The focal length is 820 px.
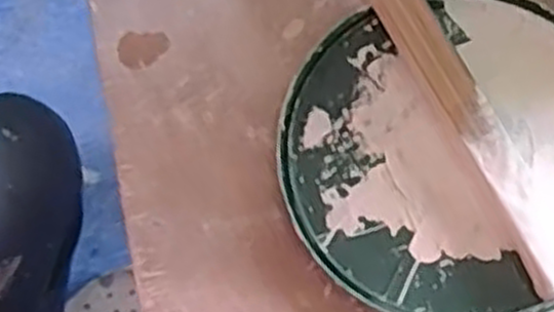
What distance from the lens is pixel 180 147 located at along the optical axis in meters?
0.412

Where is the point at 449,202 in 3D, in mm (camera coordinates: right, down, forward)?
(81, 22, 378)

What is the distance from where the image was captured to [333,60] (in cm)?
41.0

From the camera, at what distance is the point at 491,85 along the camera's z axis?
0.397m

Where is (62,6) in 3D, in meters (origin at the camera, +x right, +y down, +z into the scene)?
(-0.260, -0.182, 1.017)

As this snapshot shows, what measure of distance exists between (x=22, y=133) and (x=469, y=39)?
10.26 inches

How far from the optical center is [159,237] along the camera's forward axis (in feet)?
1.311

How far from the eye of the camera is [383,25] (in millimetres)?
415

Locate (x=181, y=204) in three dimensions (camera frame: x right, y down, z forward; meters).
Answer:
(-0.046, 0.024, 0.403)

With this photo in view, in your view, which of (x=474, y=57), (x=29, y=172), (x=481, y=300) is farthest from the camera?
(x=29, y=172)

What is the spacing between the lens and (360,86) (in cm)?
40.4

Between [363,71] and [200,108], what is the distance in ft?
0.276

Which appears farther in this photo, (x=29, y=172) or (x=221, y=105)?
(x=29, y=172)

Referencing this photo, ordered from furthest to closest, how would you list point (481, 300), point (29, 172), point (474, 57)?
point (29, 172)
point (474, 57)
point (481, 300)

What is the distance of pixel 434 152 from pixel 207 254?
0.118 metres

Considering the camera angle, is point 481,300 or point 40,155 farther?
point 40,155

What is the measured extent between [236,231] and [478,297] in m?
0.118

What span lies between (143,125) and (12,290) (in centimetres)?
14.4

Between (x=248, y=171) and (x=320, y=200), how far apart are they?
3.9 centimetres

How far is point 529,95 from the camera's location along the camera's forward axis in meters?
0.393

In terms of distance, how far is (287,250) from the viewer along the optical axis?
0.390 m

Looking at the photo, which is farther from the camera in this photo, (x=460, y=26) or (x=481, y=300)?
(x=460, y=26)

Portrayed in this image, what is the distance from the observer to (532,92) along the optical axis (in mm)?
394
